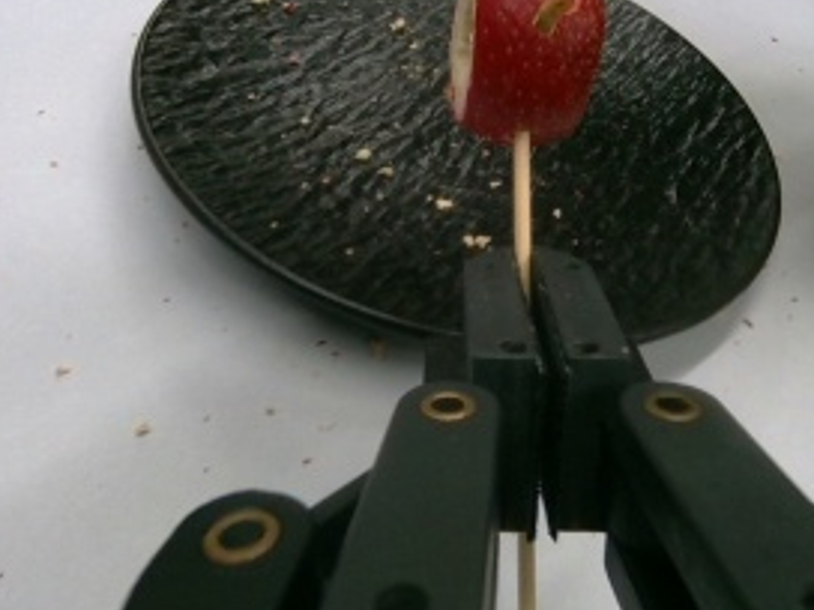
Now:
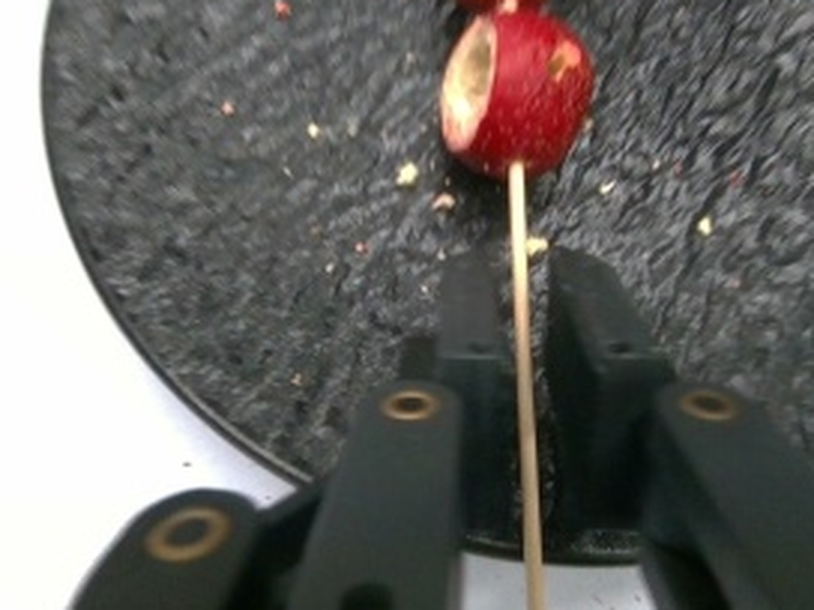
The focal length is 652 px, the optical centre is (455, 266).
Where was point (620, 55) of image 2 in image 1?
hidden
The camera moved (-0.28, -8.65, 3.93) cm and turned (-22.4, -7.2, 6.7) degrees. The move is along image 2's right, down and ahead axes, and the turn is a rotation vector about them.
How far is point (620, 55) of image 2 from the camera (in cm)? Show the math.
In image 1: hidden, so can't triangulate
Estimated depth ≈ 14.7 cm
